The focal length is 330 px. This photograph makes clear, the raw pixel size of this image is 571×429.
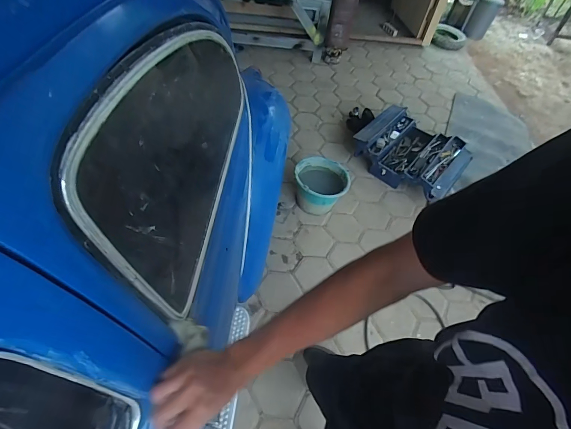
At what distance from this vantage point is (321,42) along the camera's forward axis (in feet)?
8.43

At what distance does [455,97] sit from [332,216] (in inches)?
58.65

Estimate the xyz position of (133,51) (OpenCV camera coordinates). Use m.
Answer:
(-0.178, -0.191, 0.382)

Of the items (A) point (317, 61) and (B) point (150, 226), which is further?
(A) point (317, 61)

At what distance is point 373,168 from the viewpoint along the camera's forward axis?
2.02 m

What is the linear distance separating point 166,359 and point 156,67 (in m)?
0.38

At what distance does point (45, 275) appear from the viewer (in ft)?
0.80

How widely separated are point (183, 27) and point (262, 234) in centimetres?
86.0

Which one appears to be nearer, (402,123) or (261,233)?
(261,233)

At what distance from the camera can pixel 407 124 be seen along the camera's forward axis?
216.0 centimetres

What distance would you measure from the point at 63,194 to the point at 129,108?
5.59 inches

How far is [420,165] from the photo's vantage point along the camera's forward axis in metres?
1.93

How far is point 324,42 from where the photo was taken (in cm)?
260.0

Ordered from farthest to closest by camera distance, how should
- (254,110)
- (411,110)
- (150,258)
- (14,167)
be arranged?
(411,110)
(254,110)
(150,258)
(14,167)

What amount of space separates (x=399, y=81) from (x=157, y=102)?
2.59 m

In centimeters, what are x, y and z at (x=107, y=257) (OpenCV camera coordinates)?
(-17.8, 4.3, 32.7)

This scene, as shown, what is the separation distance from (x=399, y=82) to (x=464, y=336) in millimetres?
2688

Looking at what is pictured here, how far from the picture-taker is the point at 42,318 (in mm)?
232

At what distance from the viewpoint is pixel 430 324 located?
0.86 meters

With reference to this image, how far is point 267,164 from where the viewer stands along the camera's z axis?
104.0 centimetres

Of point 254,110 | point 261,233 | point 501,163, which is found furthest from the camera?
point 501,163

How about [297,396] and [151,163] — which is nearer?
[151,163]

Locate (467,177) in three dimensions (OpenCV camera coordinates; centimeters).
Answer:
(109.1, -21.9, 199.8)
